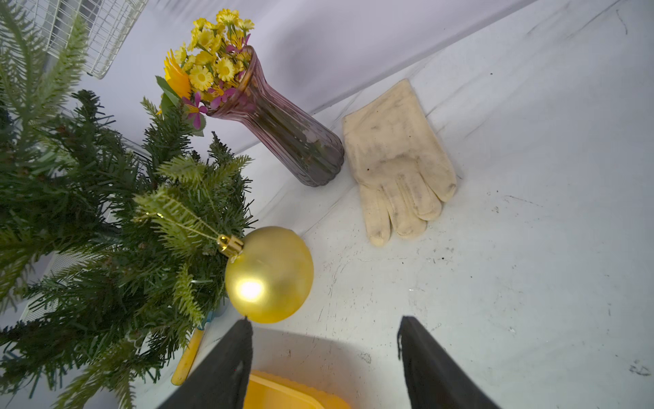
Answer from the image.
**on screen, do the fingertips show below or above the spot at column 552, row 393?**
above

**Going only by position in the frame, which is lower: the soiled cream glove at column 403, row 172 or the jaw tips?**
the jaw tips

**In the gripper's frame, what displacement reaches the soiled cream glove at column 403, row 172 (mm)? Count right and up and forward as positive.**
[+113, -26, +250]

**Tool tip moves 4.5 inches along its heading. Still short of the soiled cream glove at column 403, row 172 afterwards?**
yes

